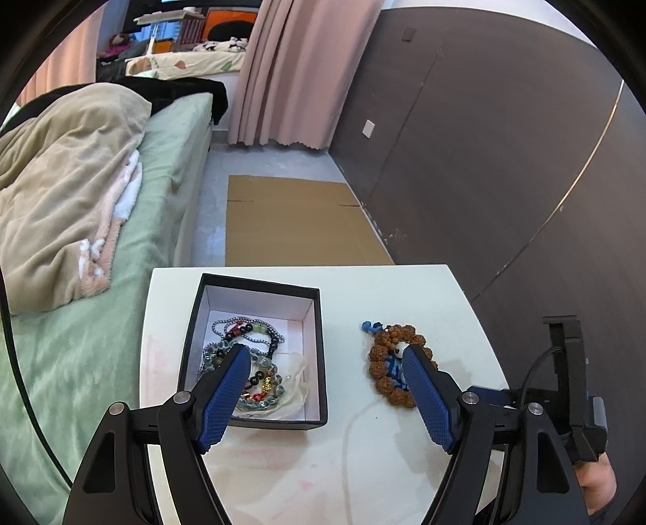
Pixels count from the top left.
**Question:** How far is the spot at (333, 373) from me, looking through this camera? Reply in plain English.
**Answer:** Close to 0.236 m.

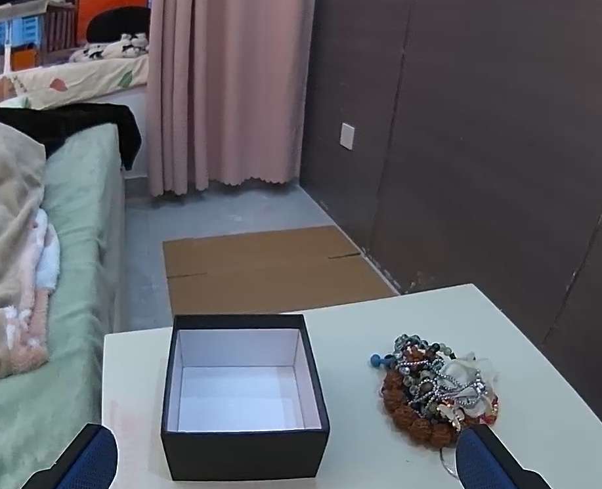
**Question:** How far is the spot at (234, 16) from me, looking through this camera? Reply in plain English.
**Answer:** Close to 1.421 m.

